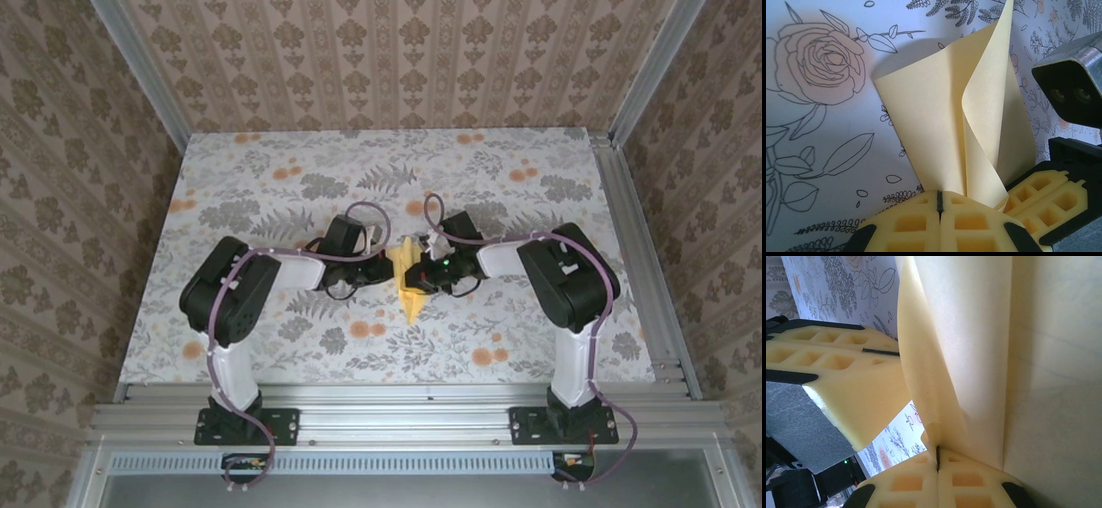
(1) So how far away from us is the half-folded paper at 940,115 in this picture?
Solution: 8.8 centimeters
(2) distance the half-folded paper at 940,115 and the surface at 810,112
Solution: 4.8 centimeters
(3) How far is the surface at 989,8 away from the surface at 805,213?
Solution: 13.5 centimeters
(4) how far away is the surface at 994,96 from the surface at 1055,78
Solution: 3.8 centimeters
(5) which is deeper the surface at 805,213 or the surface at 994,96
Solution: the surface at 994,96
